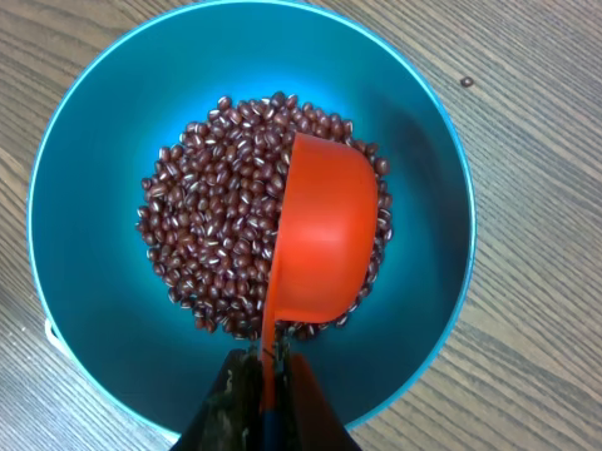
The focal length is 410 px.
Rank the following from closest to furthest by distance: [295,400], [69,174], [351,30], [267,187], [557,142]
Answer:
[295,400], [351,30], [69,174], [267,187], [557,142]

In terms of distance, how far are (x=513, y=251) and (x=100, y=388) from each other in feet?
0.738

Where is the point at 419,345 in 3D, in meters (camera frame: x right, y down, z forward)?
(0.043, 0.044, 0.152)

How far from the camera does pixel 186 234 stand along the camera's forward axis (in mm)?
198

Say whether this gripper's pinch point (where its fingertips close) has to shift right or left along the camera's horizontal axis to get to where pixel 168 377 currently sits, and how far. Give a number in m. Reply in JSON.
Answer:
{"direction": "left", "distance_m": 0.052}

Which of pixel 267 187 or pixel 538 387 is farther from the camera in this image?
pixel 538 387

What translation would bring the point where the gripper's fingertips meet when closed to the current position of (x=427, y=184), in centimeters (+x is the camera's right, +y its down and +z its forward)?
(5.6, -5.1, 7.3)

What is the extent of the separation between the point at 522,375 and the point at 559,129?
0.144 meters

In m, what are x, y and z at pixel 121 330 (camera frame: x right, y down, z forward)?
(-0.080, 0.046, 0.176)

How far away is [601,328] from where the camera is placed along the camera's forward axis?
24.2 centimetres

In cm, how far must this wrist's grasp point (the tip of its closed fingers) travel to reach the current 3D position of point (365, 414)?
6.7

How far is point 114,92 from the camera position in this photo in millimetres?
162

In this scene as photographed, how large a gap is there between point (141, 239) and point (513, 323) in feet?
0.706

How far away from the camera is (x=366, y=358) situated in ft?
0.566

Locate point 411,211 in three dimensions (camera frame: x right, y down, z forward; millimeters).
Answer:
(50, -7, 186)

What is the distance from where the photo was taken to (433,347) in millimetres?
144

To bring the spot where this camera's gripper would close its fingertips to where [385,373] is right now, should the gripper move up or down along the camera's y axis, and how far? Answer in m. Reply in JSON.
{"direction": "down", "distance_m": 0.022}

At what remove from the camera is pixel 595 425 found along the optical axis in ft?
0.799

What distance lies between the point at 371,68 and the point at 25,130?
232 millimetres

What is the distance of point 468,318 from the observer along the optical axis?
24.5 centimetres

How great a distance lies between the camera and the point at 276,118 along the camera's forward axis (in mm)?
193

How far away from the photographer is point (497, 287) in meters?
0.244

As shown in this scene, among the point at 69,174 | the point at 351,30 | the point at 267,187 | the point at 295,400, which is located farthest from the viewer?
the point at 267,187

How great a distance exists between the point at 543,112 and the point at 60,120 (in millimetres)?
249

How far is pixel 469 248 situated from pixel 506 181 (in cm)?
12.3

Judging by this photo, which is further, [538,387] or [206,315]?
[538,387]

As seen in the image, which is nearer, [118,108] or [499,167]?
[118,108]
